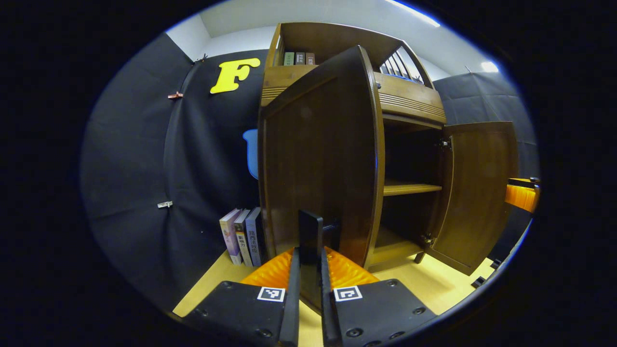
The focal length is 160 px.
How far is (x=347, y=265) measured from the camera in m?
0.092

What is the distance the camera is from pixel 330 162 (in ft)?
0.491

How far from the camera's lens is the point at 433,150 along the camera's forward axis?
1.271ft

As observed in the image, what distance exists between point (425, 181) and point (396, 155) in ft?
0.814

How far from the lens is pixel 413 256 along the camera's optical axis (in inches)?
18.05

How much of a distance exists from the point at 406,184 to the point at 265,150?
441mm

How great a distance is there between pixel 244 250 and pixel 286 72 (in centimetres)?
68.1

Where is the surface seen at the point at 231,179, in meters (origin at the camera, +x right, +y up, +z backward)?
(-0.403, -0.020, -0.749)

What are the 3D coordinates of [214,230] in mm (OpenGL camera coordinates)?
(-572, -376, -768)

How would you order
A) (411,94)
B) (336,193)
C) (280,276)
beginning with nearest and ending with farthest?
(280,276) → (336,193) → (411,94)

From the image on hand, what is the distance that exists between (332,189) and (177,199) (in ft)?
3.094

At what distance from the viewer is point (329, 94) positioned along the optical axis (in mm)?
137

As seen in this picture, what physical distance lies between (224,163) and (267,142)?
1.767 ft

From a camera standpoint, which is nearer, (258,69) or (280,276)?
(280,276)

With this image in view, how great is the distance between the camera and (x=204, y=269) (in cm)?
70.4

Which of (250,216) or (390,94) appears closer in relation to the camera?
(390,94)

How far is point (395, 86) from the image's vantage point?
309 mm

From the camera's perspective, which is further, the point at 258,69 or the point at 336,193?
the point at 258,69

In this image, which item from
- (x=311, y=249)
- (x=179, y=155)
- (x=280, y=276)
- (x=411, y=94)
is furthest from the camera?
(x=179, y=155)

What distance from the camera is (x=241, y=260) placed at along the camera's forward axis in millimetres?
522

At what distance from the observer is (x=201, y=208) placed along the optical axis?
0.733m

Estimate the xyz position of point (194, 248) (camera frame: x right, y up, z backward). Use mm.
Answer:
(-742, -542, -699)

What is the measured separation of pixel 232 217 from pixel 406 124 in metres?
0.689
